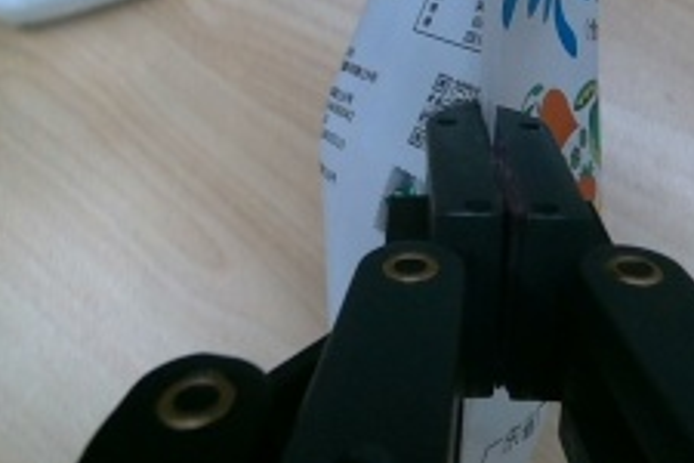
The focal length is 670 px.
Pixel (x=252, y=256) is 0.000 m above the work surface.
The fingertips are 0.097 m off the work surface.
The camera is 0.207 m above the work surface.
